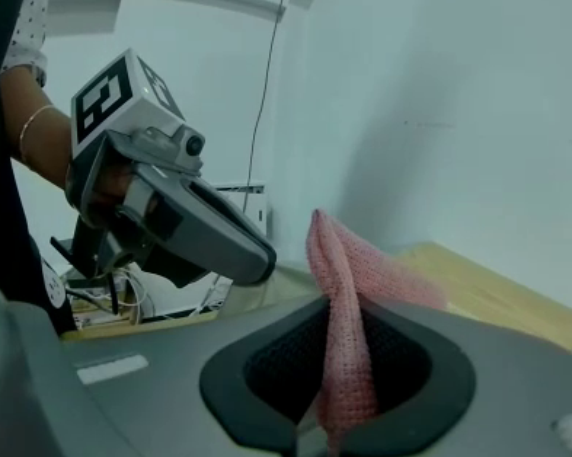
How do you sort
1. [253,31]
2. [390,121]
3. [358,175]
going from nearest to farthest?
1. [390,121]
2. [358,175]
3. [253,31]

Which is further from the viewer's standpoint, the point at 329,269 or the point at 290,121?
the point at 290,121

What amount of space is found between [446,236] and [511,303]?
0.18 meters

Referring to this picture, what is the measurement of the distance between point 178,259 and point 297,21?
102.9 centimetres

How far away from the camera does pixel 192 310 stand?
1161 millimetres

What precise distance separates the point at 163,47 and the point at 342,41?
66.5 centimetres

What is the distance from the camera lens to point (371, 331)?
8.7 cm

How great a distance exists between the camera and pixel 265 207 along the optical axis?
1061 millimetres

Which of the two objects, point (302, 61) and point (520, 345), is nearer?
point (520, 345)

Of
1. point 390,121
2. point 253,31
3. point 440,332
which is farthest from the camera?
point 253,31

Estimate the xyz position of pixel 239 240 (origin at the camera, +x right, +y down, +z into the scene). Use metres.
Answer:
(-0.029, 0.008, 0.140)

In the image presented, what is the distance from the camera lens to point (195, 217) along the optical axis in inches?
5.13

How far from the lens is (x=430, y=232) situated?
40.4 cm

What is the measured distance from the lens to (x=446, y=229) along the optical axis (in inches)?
14.45

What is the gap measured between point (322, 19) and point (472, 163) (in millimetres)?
771

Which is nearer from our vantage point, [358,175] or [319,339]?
[319,339]

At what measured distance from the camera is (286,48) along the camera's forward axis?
76.3 cm

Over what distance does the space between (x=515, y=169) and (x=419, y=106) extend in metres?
0.24

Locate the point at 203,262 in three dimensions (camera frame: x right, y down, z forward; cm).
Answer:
(-5.2, 2.2, 14.1)

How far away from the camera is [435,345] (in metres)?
0.06

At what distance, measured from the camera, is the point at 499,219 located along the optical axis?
261 mm

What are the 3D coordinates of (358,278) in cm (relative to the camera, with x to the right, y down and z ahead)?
(3.7, 2.8, 11.3)

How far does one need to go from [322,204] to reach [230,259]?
669 mm
